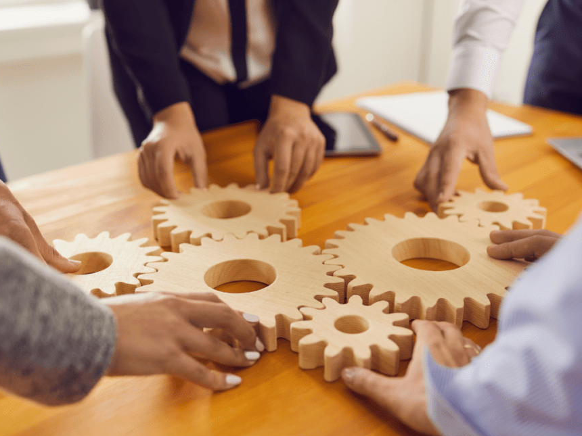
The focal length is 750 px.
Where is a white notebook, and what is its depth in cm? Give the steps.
Position in the image: (431, 114)
Edges: (356, 103), (531, 130)
Apparent size = sqrt((531 - 356)^2 + (130 - 103)^2) = 177 px
True size: about 30.0 cm
Distance = focal length * true size / apparent size = 750 * 30.0 / 177 = 127.1 cm
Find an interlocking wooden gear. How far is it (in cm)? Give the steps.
Position in the image: (252, 264)
Edges: (151, 264), (343, 289)
Apparent size = sqrt((343 - 151)^2 + (289 - 264)^2) = 194 px
True size: about 21.6 cm
Distance = focal length * true size / apparent size = 750 * 21.6 / 194 = 83.5 cm
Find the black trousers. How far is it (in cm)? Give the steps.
Position in the image: (202, 103)
Edges: (120, 103), (269, 101)
Apparent size = sqrt((269 - 120)^2 + (103 - 101)^2) = 149 px
True size: about 24.5 cm
Distance = focal length * true size / apparent size = 750 * 24.5 / 149 = 123.3 cm
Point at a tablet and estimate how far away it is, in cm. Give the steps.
Position in the image: (346, 134)
Edges: (313, 117), (380, 152)
Apparent size = sqrt((380 - 313)^2 + (152 - 117)^2) = 76 px
True size: about 12.0 cm
Distance = focal length * true size / apparent size = 750 * 12.0 / 76 = 118.4 cm
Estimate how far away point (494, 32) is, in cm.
111.5
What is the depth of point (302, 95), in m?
1.10
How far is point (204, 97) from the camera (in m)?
1.22
